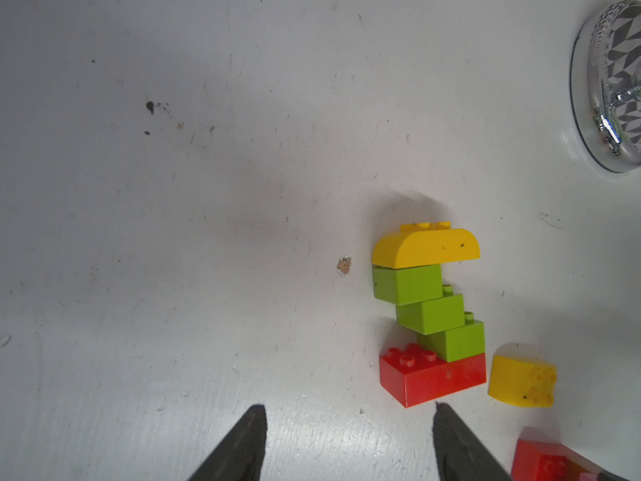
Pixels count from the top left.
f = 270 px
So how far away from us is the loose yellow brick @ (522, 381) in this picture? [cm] 20.0 centimeters
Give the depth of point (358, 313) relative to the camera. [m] 0.180 meters
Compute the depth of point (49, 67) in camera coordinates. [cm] 13.9 centimeters
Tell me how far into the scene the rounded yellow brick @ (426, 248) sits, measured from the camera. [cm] 16.1 centimeters
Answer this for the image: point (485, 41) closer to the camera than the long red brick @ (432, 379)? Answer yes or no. no
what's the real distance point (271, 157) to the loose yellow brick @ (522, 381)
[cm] 24.4 centimeters
